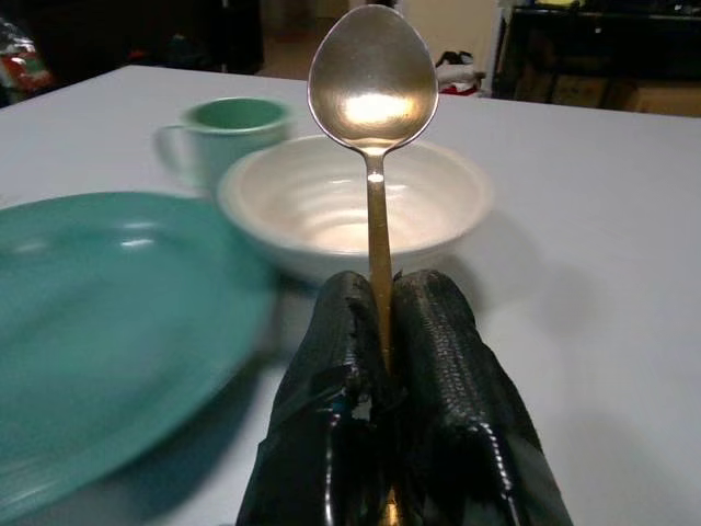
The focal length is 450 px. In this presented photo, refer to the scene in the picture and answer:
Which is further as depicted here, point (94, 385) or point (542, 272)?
point (542, 272)

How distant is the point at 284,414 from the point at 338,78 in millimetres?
108

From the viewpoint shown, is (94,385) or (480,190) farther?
(480,190)

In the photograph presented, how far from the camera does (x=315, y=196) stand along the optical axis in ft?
1.019

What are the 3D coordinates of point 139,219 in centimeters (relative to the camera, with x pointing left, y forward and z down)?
(14.0, 29.6, -2.7)

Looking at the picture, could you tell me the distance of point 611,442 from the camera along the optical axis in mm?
193

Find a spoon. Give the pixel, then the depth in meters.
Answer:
(374, 99), 0.137 meters

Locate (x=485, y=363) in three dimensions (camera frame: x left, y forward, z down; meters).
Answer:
(-0.020, 0.065, 0.015)

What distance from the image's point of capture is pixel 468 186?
268 mm

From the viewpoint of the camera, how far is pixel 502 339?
0.798 ft

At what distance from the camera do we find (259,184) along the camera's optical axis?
0.294 meters

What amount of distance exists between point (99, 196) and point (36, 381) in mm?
140

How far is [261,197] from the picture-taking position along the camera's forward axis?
0.953 feet

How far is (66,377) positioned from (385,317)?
19.3 centimetres

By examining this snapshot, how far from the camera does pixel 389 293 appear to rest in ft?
0.314

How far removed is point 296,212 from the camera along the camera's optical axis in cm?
30.0

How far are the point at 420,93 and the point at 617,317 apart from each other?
199 millimetres

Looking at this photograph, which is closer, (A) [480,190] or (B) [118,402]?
(B) [118,402]
